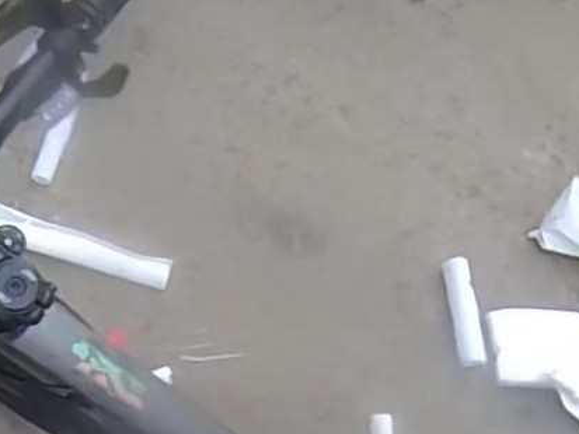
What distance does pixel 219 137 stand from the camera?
5.695 ft

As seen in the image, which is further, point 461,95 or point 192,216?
point 461,95

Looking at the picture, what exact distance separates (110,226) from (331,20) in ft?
2.340

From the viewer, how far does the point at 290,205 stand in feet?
5.567

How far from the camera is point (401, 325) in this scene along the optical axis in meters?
1.586

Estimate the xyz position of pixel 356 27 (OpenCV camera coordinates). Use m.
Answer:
(0.142, -0.427, 1.913)

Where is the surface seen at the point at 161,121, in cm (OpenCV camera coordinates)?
(-27.1, -20.2, 171.2)

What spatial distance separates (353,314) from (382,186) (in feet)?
1.039

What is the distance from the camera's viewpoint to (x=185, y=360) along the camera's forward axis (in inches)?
58.95

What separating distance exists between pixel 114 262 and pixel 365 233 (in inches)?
20.01

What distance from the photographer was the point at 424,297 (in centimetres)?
161.0

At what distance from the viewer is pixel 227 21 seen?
72.37 inches

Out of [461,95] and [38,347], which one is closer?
[38,347]

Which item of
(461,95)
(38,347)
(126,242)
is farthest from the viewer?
(461,95)

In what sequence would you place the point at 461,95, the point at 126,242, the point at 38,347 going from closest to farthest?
1. the point at 38,347
2. the point at 126,242
3. the point at 461,95

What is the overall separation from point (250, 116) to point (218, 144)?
0.097 meters

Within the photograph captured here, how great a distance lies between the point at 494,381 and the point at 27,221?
2.996 ft

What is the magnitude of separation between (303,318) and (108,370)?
38.24 inches

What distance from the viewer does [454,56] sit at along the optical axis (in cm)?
192.0

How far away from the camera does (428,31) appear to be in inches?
76.32

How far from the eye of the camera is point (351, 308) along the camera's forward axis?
5.192 feet

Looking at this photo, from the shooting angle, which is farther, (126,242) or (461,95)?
(461,95)

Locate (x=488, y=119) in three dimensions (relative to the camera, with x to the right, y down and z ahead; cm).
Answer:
(41.6, -20.8, 186.9)
